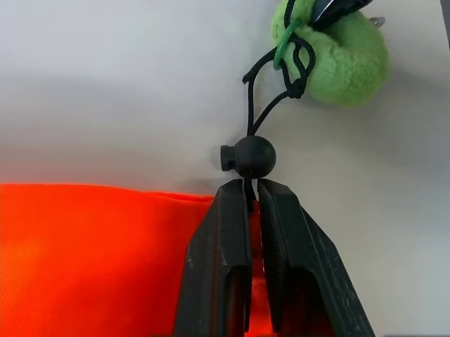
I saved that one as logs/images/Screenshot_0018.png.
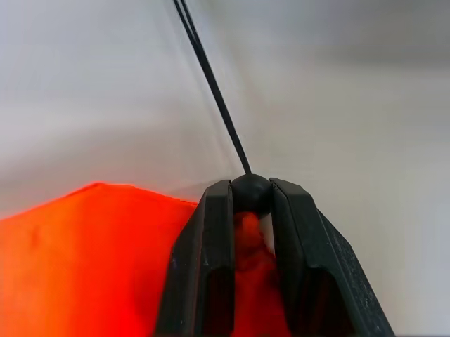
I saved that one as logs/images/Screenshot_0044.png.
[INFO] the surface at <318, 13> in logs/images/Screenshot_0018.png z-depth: 126 mm
